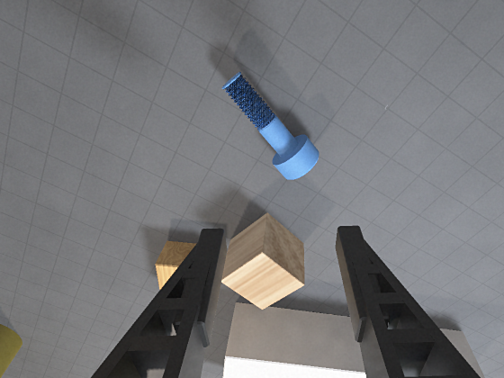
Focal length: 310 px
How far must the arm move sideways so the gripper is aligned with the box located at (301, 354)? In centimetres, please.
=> Right 1.3 cm
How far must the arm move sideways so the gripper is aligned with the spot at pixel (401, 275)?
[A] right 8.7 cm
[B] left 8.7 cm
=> A
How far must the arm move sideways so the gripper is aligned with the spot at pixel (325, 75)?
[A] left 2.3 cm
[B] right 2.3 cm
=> B
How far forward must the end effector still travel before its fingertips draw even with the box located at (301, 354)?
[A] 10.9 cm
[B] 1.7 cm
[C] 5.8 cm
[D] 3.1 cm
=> D
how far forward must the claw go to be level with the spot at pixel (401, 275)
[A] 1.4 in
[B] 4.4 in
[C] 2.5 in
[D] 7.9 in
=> C
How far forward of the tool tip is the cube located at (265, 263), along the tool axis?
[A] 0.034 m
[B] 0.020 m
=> A
